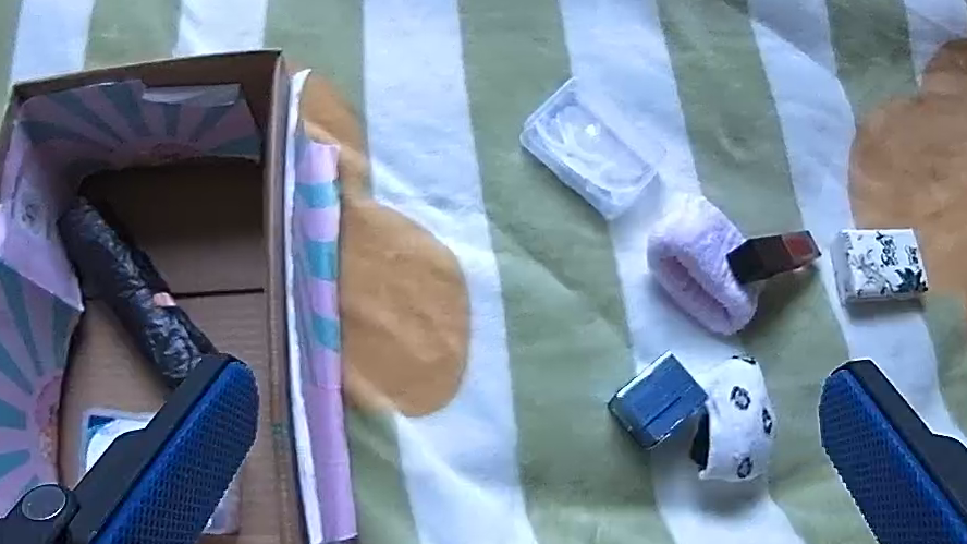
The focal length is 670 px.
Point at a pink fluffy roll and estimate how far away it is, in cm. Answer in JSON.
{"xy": [695, 264], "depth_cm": 36.7}
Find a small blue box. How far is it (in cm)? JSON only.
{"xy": [657, 397], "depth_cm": 31.6}
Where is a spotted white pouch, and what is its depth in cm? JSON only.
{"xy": [738, 416], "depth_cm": 32.3}
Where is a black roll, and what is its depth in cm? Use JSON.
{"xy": [134, 291], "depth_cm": 30.1}
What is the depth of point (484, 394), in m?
0.338
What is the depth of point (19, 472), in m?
0.234
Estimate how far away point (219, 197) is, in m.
0.352
